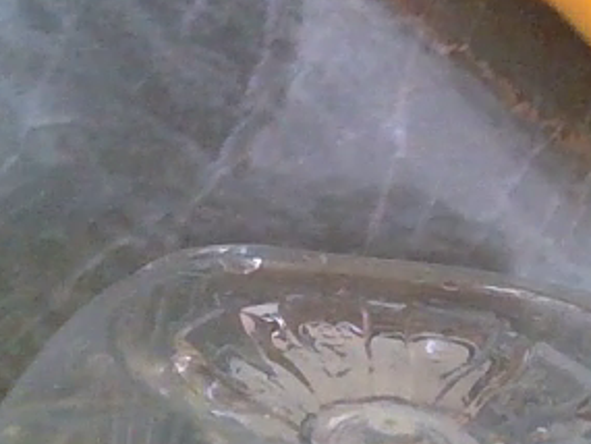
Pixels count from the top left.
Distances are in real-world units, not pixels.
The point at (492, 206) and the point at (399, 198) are 1.2 centimeters apart.
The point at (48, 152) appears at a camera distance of 9.3 centimeters.
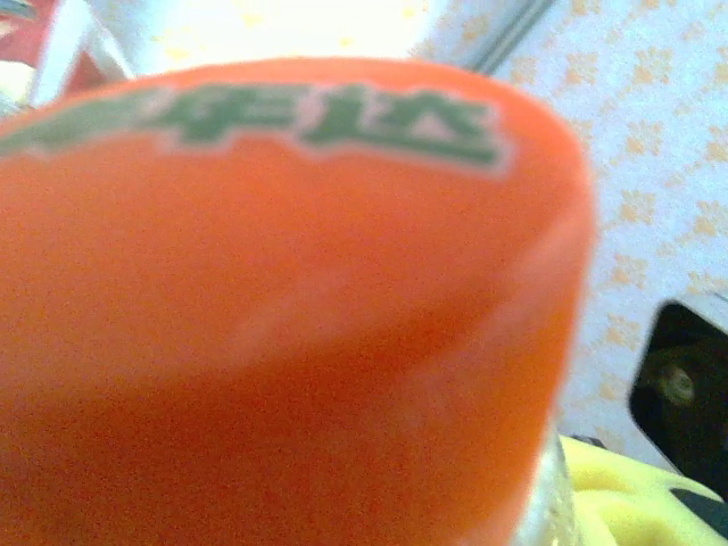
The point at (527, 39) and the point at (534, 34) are 1.3 centimeters apart.
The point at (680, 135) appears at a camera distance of 58.6 centimeters.
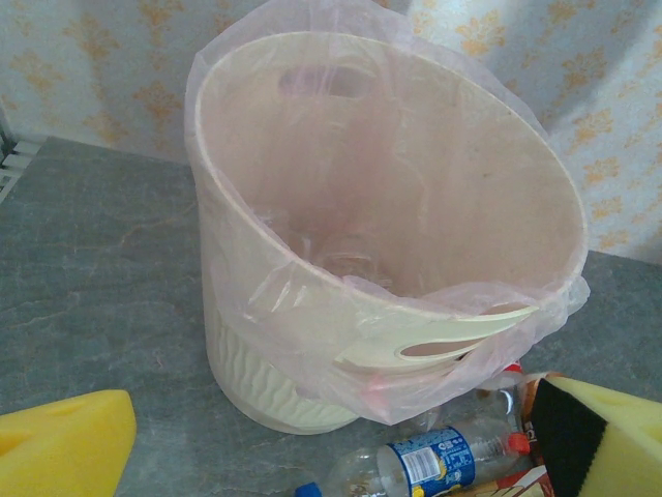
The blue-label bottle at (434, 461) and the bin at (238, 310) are 29.4 centimeters apart.
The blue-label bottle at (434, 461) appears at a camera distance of 38.2 centimeters.
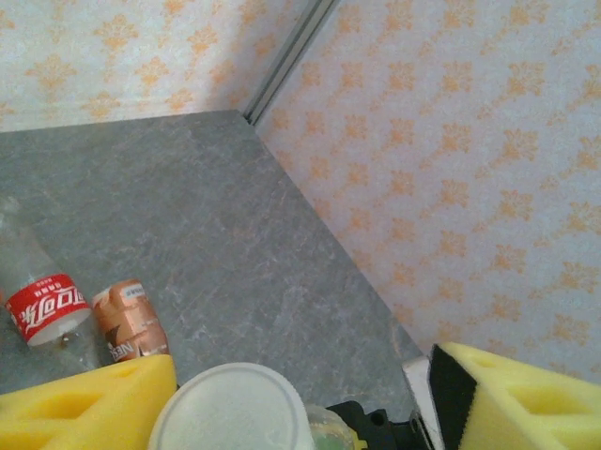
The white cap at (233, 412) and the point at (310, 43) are 74.4 centimeters apart.
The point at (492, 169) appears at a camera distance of 58.8 centimeters.
